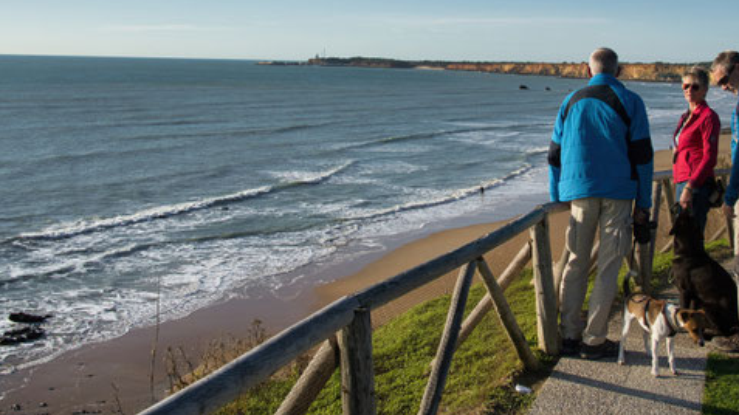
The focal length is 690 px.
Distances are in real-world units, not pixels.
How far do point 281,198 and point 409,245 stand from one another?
6.41 m

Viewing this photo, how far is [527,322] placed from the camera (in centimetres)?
607

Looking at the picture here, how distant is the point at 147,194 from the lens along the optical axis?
2139 cm

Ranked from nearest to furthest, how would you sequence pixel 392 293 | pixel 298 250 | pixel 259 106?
pixel 392 293, pixel 298 250, pixel 259 106

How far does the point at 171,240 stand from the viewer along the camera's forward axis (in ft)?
52.0

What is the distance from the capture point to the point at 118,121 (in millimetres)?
43150

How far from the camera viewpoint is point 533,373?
178 inches

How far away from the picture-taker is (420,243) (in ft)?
50.0

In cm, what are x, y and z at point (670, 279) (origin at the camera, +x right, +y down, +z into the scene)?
(297, 72, 659)

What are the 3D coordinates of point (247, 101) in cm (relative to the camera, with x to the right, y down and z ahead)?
(-1085, -953, 6256)

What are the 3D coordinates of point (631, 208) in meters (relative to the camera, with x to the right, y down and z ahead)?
(1.73, 0.01, 4.41)

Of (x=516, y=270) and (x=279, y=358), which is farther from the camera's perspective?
(x=516, y=270)

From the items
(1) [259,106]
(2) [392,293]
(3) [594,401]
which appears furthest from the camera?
(1) [259,106]

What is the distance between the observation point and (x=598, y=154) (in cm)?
425

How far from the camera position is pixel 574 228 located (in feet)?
14.5

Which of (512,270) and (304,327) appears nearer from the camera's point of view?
(304,327)

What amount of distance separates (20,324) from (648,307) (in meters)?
9.75

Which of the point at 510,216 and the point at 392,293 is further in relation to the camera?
the point at 510,216

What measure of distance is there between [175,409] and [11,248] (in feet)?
50.1

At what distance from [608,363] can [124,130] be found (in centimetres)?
3692

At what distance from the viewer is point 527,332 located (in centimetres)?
567

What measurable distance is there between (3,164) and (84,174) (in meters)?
4.16

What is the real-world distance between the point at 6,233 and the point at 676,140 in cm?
1609
